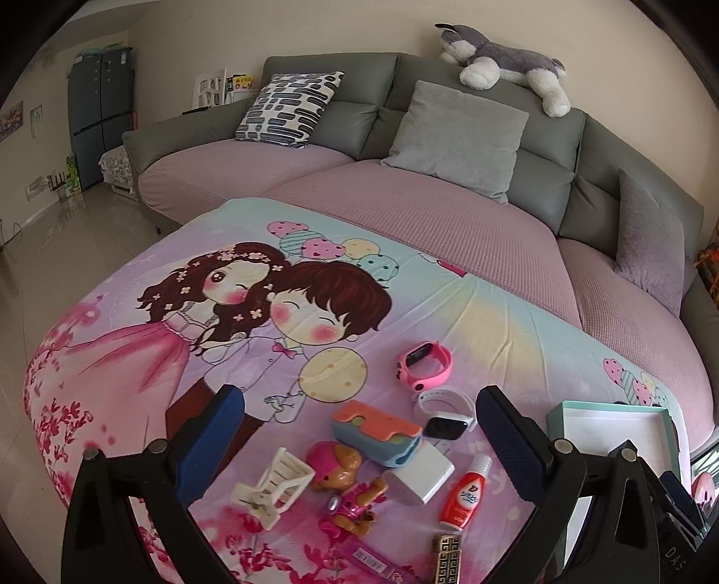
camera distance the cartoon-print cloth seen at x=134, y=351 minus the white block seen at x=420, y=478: 2.1 inches
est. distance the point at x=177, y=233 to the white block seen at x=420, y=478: 19.8 inches
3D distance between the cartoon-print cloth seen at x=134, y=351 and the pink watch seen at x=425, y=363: 12.8 inches
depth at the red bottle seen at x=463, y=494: 6.9 inches
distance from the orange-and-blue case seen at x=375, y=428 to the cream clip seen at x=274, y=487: 3.5 inches
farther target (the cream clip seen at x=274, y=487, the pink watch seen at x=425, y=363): the pink watch
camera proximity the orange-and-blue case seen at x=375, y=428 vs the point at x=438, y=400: the orange-and-blue case seen at x=375, y=428
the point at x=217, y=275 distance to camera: 12.9 inches
